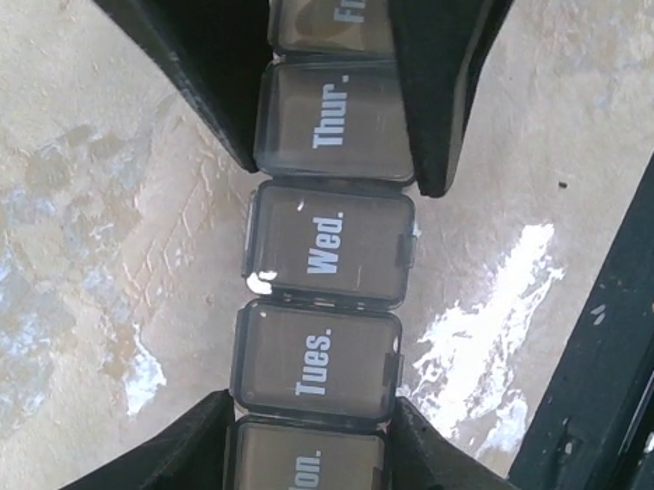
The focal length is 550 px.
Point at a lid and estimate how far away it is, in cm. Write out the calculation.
Location: (312, 363)
Endpoints: (235, 354), (399, 372)
Size in pixels = √((399 − 235)² + (372 − 354)²) = 165 px
Actual size ≈ 4.0 cm
Distance from the camera = focal length × actual size / size in pixels = 550 × 4.0 / 165 = 13.3 cm
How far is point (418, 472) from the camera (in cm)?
9.6
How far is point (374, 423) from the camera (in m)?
0.130
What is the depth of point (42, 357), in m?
0.209
